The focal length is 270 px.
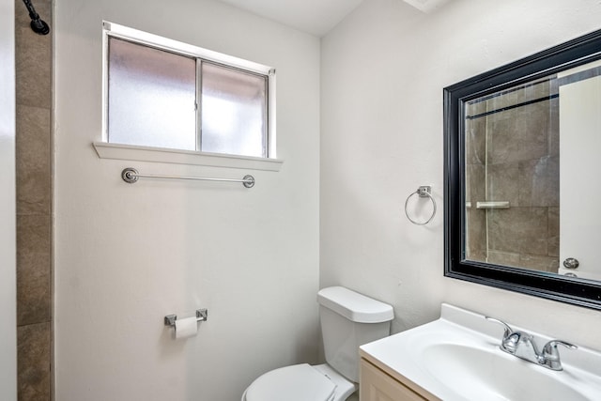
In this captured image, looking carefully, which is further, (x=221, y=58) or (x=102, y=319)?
(x=221, y=58)

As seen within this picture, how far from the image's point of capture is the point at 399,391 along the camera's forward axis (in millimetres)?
795

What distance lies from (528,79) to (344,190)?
993mm

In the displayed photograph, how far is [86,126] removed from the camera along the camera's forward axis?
1.26 m

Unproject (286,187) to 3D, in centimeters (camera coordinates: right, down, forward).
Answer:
(-9, -9, 178)

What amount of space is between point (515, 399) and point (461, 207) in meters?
0.64

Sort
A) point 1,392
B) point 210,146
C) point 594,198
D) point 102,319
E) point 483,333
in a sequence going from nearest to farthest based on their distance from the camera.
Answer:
point 1,392, point 594,198, point 483,333, point 102,319, point 210,146

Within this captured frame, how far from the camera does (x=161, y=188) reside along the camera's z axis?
1.41 m

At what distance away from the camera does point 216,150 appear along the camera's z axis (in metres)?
1.63

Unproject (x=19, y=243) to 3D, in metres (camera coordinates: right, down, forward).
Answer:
(-1.13, 0.17, 1.10)

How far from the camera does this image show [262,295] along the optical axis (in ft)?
5.57

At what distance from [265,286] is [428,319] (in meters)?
0.93

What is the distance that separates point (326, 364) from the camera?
1.54m

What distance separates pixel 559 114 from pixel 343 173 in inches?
40.2

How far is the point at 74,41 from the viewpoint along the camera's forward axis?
4.06 ft

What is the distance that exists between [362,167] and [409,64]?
1.84 ft

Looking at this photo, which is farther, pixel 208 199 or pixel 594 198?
pixel 208 199

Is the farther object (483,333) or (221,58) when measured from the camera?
(221,58)

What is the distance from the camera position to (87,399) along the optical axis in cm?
126

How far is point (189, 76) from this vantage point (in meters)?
1.58

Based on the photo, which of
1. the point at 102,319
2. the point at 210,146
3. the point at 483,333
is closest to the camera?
the point at 483,333

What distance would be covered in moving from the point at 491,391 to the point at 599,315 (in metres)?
0.39

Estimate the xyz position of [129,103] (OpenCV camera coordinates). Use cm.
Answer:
(-89, -50, 143)
